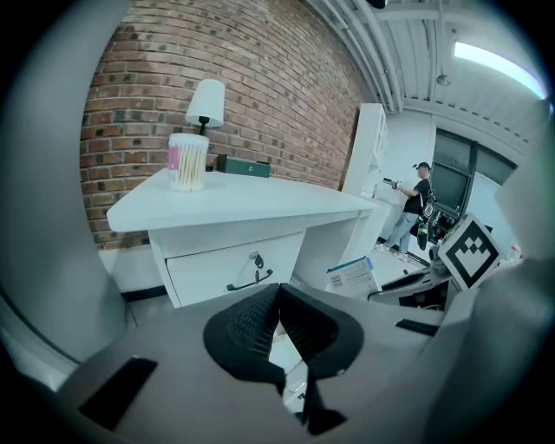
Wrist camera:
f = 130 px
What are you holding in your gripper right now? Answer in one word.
Nothing
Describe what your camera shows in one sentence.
A white desk with a drawer stands against a brick wall, holding a small lamp, a tub of cotton swabs and a dark green box, while a person in a black cap stands in the background.
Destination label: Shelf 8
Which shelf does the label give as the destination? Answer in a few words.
Shelf 8
Can you measure the spot at pixel <261, 214> to the box at <353, 276> (inches)?
approx. 7.6 inches
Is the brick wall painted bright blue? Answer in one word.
No
